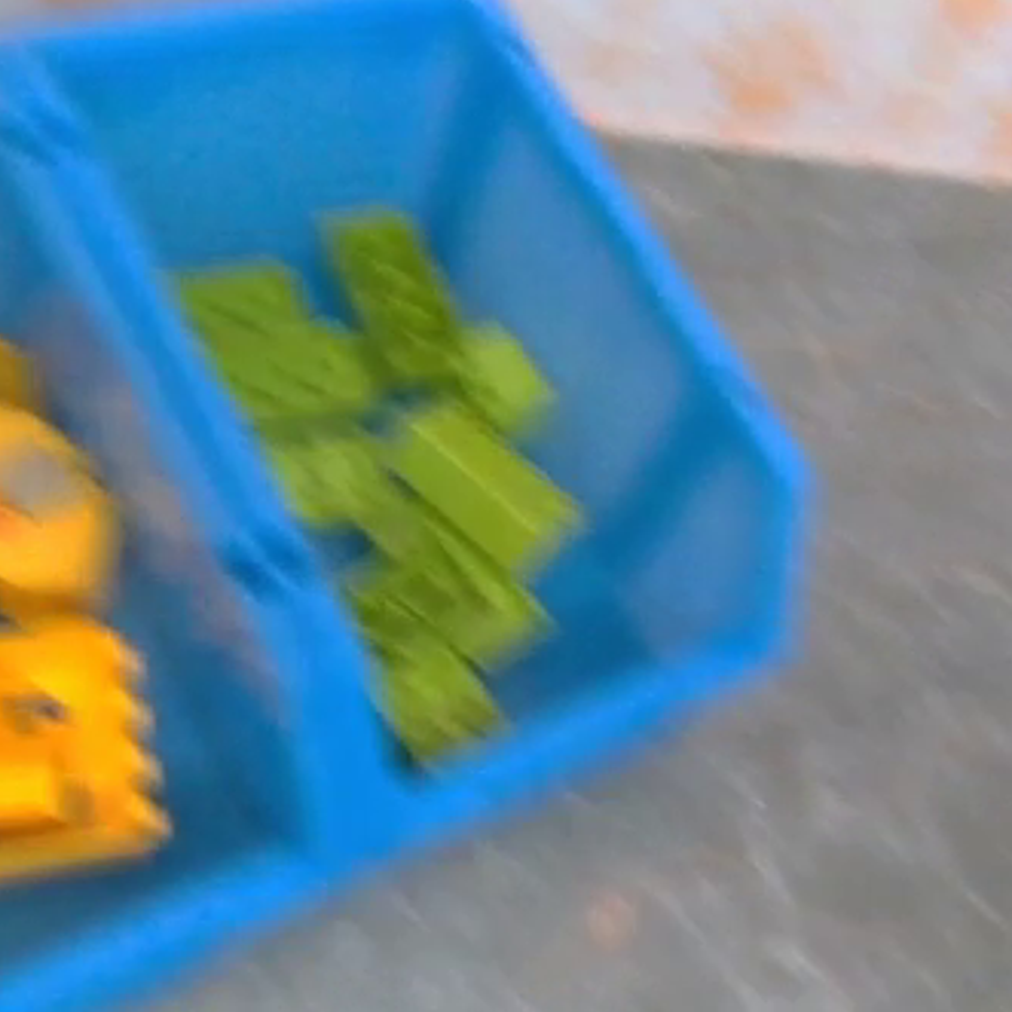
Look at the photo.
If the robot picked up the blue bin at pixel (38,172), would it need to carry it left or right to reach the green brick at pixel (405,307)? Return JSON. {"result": "right"}
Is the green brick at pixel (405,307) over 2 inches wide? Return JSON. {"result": false}
